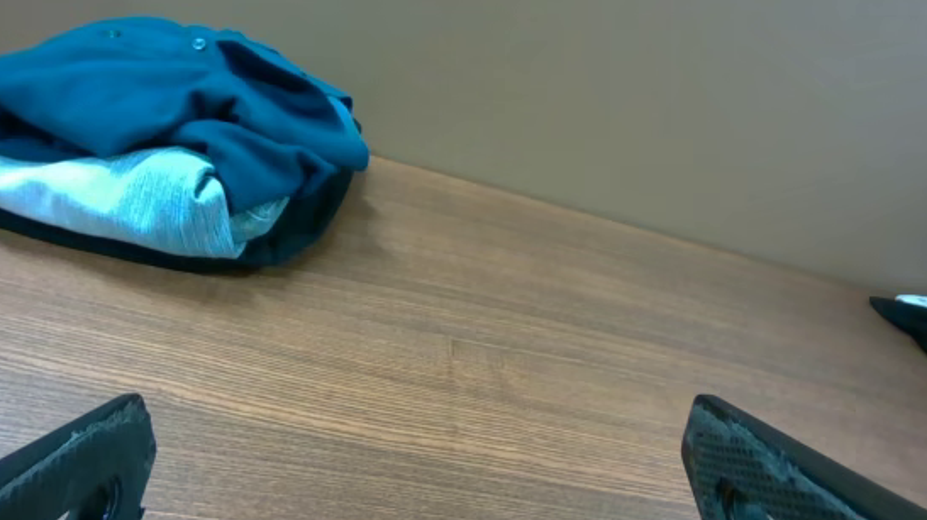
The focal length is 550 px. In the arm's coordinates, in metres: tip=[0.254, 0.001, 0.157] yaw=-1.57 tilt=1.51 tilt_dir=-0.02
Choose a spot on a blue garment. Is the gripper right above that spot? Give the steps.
Blue garment: pixel (138, 83)
Going straight down, the gripper lands: below the picture
Gap right in the picture: about -0.167 m
Gap up in the picture: about 0.279 m
Picture right, in the arm's axes = (cos(yaw), sin(yaw)) = (cos(-1.57), sin(-1.57)) = (0.001, -1.000)
Picture up, in the arm's axes = (-sin(yaw), cos(yaw)) = (1.000, 0.001)
Move = gap right * picture right + gap up * picture up = -0.167 * (0.001, -1.000) + 0.279 * (1.000, 0.001) = (0.279, 0.167) m
Goal = tip + move = (0.254, 0.001) + (0.279, 0.167) = (0.533, 0.168) m
Distance to move = sqrt(0.279^2 + 0.167^2) = 0.325 m
Lined up (within 0.02 m)? 0.325 >= 0.02, so no
